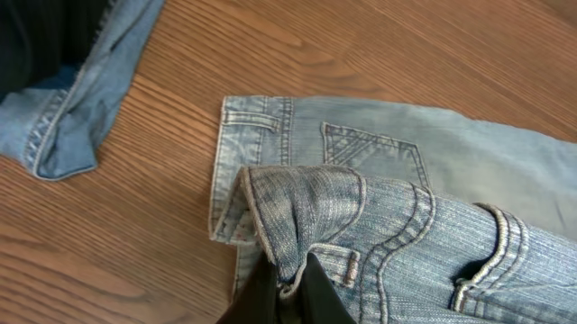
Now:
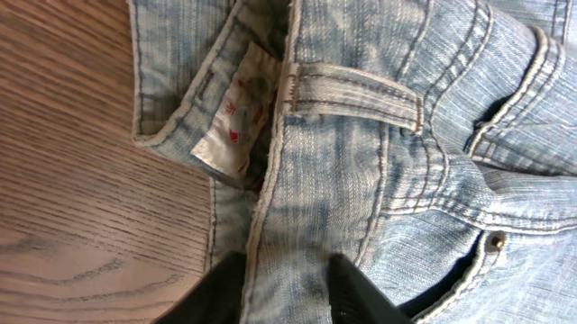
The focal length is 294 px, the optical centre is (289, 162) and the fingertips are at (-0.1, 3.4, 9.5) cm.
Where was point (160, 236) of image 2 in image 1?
[216, 298]
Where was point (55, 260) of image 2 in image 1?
[155, 311]
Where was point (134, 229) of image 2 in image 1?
[203, 292]
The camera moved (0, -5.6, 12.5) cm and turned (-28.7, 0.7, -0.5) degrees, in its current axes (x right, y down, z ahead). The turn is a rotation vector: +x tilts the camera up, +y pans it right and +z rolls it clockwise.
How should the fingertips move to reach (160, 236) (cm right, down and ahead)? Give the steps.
Same point in image 1: (216, 298)
Lens distortion: small
Corrected for the turn = (216, 298) rotated by (28.7, -0.7, 0.5) degrees = (218, 142)
Parallax in y = 142 - 236 = -94 px
Pixels from centre = 142 - 162 = -20 px
Depth = (focal length * move down - pixels from centre * move ahead) / parallax = (294 * (-5.6) - (-20) * 12.5) / (-94) = (-1646.4 - (-250)) / (-94) = -1396.4 / (-94) = 14.9 cm
Right of the camera = (x - centre x) * depth / focal length = (160 - 289) * 14.9 / 294 = -6.5 cm
Down from the camera = (y - centre y) * depth / focal length = (236 - 162) * 14.9 / 294 = 3.8 cm
From the fingertips = (right, down, depth) - fingertips = (-6.5, 3.8, 14.9) - (-0.1, 3.4, 9.5) = (-6.4, 0.4, 5.4) cm
Is that point where the fingertips would close? no
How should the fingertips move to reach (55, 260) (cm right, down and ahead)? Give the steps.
Same point in image 1: (155, 311)
Lens distortion: small
Corrected for the turn = (155, 311) rotated by (28.7, -0.7, 0.5) degrees = (165, 152)
Parallax in x = 165 - 55 = 110 px
Pixels from centre = 165 - 289 = -124 px
Depth = (focal length * move right - pixels from centre * move ahead) / parallax = (294 * 0 - (-124) * 12.5) / 110 = (0 - (-1550)) / 110 = 1550 / 110 = 14.1 cm
Right of the camera ~ -11.4 cm
Down from the camera ~ 4.8 cm
From the fingertips = (right, down, depth) - fingertips = (-11.4, 4.8, 14.1) - (-0.1, 3.4, 9.5) = (-11.3, 1.4, 4.6) cm
Is that point where the fingertips would close? no
